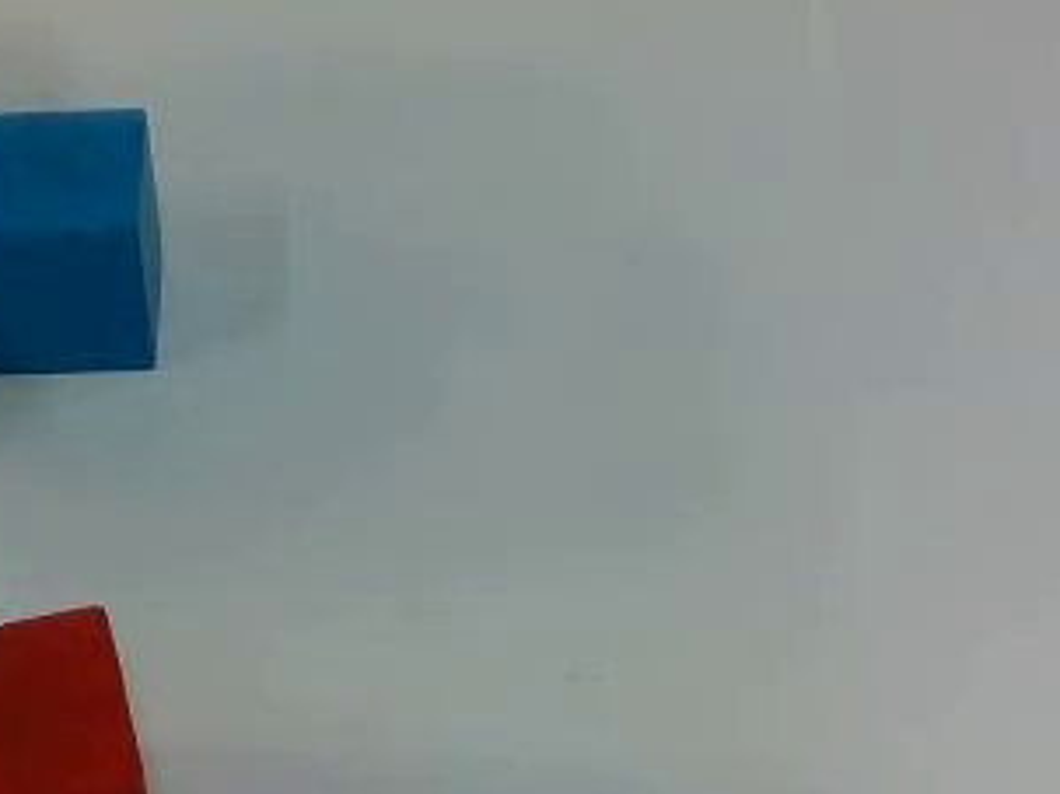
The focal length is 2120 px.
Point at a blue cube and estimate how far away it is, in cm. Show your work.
Location: (54, 222)
Opposite edges: (50, 112), (58, 370)
Apparent size = sqrt((58 - 50)^2 + (370 - 112)^2) = 258 px
Real size ≈ 6.7 cm
Distance from the camera = focal length * real size / apparent size = 2120 * 6.7 / 258 = 55.1 cm
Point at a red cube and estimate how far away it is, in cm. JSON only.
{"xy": [12, 729], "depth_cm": 43.3}
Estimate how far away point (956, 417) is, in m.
0.542
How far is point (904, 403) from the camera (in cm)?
54.6
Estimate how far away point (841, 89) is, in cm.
63.2
